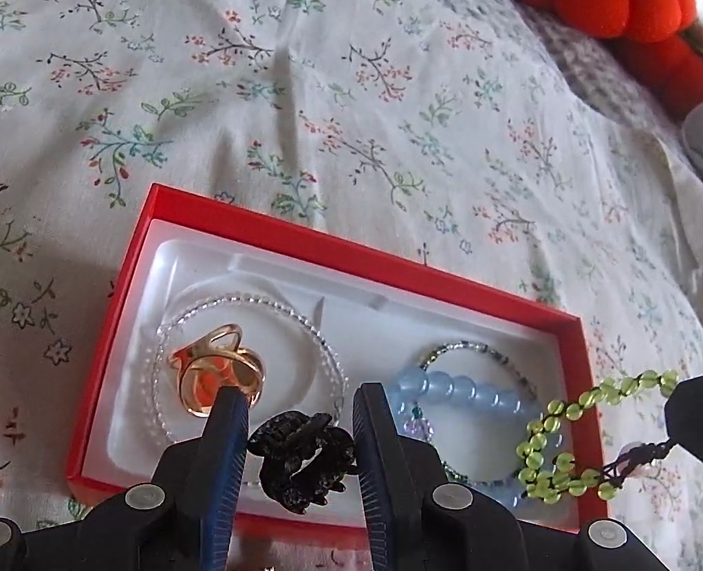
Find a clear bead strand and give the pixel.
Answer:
(250, 305)

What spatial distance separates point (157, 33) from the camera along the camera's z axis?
11.27 inches

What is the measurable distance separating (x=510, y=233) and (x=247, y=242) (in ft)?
0.669

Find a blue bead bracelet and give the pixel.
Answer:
(455, 397)

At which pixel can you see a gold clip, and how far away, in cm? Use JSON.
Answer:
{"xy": [213, 370], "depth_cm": 13.9}

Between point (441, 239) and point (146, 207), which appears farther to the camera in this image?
point (441, 239)

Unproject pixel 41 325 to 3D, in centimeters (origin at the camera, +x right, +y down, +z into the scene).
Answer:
(-11.1, 1.6, 15.7)

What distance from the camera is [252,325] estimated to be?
0.164 metres

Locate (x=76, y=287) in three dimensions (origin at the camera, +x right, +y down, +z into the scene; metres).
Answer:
(-0.103, 0.002, 0.171)

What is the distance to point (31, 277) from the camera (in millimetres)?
161

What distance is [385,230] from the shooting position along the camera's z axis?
257 millimetres

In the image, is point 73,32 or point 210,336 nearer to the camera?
point 210,336

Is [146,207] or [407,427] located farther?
[407,427]

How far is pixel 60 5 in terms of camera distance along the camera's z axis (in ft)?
0.842

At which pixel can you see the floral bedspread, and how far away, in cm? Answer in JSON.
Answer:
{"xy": [43, 94], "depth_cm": 20.7}

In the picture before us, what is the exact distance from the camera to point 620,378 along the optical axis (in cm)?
30.4

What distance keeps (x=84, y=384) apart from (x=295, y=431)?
0.295 ft

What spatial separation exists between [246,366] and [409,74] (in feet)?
1.008

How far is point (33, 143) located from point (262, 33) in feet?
0.634

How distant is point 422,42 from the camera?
1.232 ft

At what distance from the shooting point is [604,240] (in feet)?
1.347

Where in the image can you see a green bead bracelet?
(589, 435)
